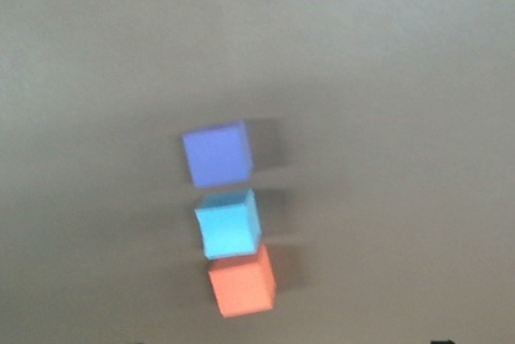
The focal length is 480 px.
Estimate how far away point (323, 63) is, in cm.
56.5
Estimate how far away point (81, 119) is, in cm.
58.4
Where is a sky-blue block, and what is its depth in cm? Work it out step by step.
Position in the image: (227, 216)
Endpoints: (201, 230), (258, 219)
Apparent size = sqrt((258 - 201)^2 + (230 - 219)^2) = 58 px
Actual size: about 7.0 cm
Distance from the camera = focal length * actual size / apparent size = 480 * 7.0 / 58 = 57.9 cm
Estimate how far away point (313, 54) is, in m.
0.562
